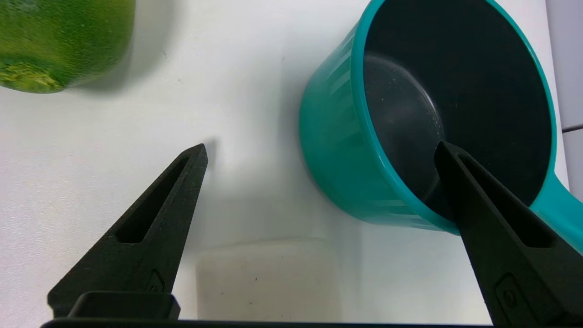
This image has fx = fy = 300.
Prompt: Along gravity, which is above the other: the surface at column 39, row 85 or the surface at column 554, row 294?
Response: surface at column 554, row 294

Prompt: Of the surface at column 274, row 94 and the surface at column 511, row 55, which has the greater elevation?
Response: surface at column 511, row 55

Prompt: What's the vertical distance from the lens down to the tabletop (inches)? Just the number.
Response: 5.7

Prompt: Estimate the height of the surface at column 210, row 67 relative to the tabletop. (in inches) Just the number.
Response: 0.0

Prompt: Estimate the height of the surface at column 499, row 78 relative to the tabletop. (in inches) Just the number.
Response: 1.8

